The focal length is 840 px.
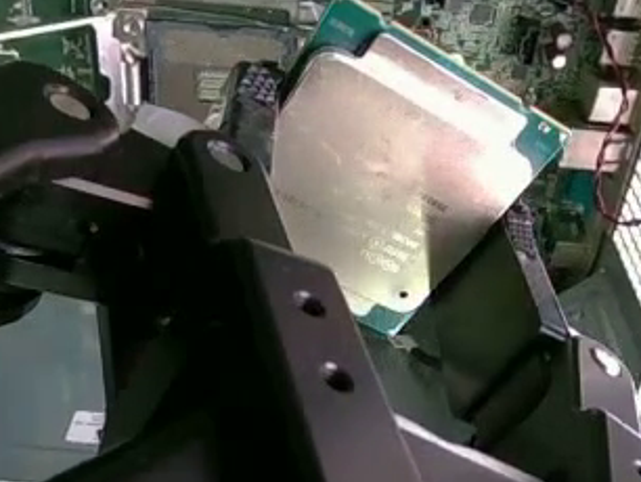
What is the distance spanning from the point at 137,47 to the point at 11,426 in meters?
0.155

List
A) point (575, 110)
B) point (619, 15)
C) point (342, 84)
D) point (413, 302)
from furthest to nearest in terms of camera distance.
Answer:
point (575, 110) → point (619, 15) → point (413, 302) → point (342, 84)

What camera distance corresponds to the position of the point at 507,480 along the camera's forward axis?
0.094 metres

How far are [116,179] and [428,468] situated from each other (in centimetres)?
5.5

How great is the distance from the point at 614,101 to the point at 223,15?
153mm

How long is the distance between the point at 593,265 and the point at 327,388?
298 millimetres

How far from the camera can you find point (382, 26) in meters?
0.134

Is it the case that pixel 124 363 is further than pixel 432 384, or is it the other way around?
pixel 432 384

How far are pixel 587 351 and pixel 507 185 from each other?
34 mm

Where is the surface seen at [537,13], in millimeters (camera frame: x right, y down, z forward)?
(83, -86, 331)

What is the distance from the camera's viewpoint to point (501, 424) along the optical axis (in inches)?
5.13

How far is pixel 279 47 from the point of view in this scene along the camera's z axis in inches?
13.31

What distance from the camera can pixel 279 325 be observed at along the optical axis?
84 mm

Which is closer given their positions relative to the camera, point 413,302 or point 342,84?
point 342,84

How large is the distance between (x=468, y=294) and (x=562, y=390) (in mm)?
37

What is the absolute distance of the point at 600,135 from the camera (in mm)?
325

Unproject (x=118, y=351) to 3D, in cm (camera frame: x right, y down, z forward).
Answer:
(-2.7, 1.5, 11.0)

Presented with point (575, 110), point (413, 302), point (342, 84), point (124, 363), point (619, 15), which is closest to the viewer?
point (124, 363)

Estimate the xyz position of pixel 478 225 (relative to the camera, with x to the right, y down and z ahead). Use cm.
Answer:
(2.8, -0.3, 15.1)

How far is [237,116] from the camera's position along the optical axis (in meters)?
0.136

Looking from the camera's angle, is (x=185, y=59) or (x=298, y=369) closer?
(x=298, y=369)

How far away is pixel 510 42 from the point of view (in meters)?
0.337

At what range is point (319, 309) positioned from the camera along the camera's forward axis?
0.092 m
